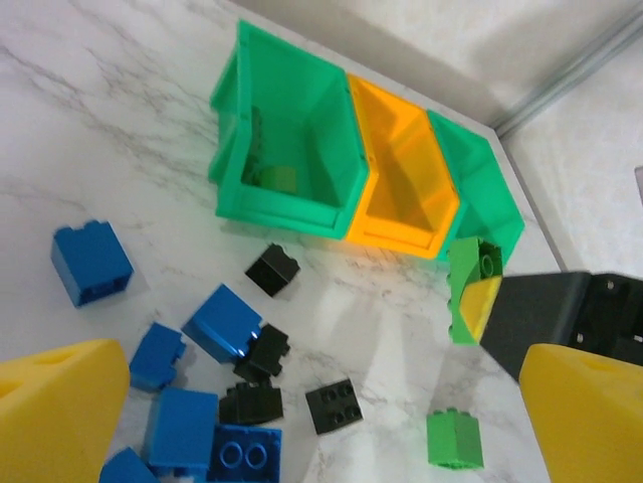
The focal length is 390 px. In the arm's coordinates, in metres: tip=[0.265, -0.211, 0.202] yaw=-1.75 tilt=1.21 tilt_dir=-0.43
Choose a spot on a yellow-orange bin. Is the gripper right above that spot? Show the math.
Yellow-orange bin: pixel (409, 201)
Spot straight below the gripper: (156, 442)
Offset right in the picture ~ 0.221 m
Offset up in the picture ~ 0.274 m
Picture right, in the arm's axes = (cos(yaw), sin(yaw)) = (cos(-1.75), sin(-1.75)) = (-0.178, -0.984)
Picture up, in the arm's axes = (-sin(yaw), cos(yaw)) = (0.984, -0.178)
Move = offset right * picture right + offset up * picture up = 0.221 * (-0.178, -0.984) + 0.274 * (0.984, -0.178) = (0.230, -0.266) m
New position = tip + move = (0.265, -0.211) + (0.230, -0.266) = (0.495, -0.477) m
Distance to move = sqrt(0.230**2 + (-0.266)**2) = 0.352 m
Lined up (within 0.02 m)? 0.352 >= 0.02, so no
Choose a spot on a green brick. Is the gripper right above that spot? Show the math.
Green brick: pixel (454, 430)
Spot straight below the gripper: (156, 442)
Offset right in the picture ~ 0.232 m
Offset up in the picture ~ 0.030 m
Picture right, in the arm's axes = (cos(yaw), sin(yaw)) = (cos(-1.75), sin(-1.75)) = (-0.178, -0.984)
Picture up, in the arm's axes = (-sin(yaw), cos(yaw)) = (0.984, -0.178)
Move = offset right * picture right + offset up * picture up = 0.232 * (-0.178, -0.984) + 0.030 * (0.984, -0.178) = (-0.012, -0.234) m
New position = tip + move = (0.265, -0.211) + (-0.012, -0.234) = (0.253, -0.445) m
Distance to move = sqrt((-0.012)**2 + (-0.234)**2) = 0.234 m
Lined up (within 0.02 m)? 0.234 >= 0.02, so no
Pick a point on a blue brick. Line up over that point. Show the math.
Blue brick: pixel (90, 261)
Spot straight below the gripper: (156, 442)
Offset right in the picture ~ -0.061 m
Offset up in the picture ~ 0.091 m
Picture right, in the arm's axes = (cos(yaw), sin(yaw)) = (cos(-1.75), sin(-1.75)) = (-0.178, -0.984)
Picture up, in the arm's axes = (-sin(yaw), cos(yaw)) = (0.984, -0.178)
Move = offset right * picture right + offset up * picture up = -0.061 * (-0.178, -0.984) + 0.091 * (0.984, -0.178) = (0.100, 0.044) m
New position = tip + move = (0.265, -0.211) + (0.100, 0.044) = (0.365, -0.167) m
Distance to move = sqrt(0.100**2 + 0.044**2) = 0.109 m
Already lined up (within 0.02 m)? 0.109 >= 0.02, so no
